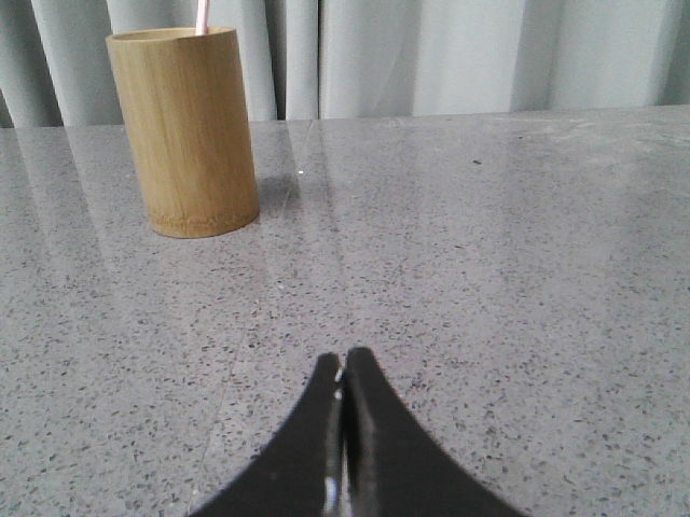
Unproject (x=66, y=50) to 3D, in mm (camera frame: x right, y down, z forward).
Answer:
(-334, -238, 649)

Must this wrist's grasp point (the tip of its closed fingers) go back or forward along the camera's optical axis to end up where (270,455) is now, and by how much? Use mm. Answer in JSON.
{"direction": "back", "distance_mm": 42}

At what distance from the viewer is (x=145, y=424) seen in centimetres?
21.2

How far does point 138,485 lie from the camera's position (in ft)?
0.615

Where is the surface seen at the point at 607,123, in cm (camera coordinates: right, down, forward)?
(28.9, -13.4, 58.3)

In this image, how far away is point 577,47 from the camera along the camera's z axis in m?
0.650

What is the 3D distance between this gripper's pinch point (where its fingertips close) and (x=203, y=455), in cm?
10.8

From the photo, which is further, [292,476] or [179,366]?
[179,366]

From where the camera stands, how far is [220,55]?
322 millimetres

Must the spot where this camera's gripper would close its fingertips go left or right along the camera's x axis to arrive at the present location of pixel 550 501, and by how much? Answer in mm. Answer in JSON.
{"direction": "right", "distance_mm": 65}

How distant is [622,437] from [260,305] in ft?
0.579

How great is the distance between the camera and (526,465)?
188 mm

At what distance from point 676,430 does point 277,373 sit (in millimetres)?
158

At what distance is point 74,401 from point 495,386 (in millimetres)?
177

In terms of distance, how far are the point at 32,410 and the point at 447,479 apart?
21.4 centimetres

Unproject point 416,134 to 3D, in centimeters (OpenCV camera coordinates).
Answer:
(8.2, -12.3, 58.1)

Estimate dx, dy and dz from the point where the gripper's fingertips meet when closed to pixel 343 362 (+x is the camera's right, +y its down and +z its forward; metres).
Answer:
(-0.002, 0.018, 0.110)

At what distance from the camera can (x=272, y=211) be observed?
1.320 feet

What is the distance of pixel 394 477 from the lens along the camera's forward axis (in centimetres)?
6.8

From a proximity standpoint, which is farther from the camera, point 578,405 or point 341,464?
point 578,405

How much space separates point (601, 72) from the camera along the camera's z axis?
0.653 meters

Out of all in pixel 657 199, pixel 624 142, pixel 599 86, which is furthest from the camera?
pixel 599 86

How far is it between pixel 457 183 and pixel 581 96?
33.9 cm

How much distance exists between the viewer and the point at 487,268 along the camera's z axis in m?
0.312

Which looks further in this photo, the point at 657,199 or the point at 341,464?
the point at 657,199

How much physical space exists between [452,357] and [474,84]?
19.63 inches

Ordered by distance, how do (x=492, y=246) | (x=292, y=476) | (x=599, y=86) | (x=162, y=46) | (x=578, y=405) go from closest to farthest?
(x=292, y=476)
(x=578, y=405)
(x=162, y=46)
(x=492, y=246)
(x=599, y=86)
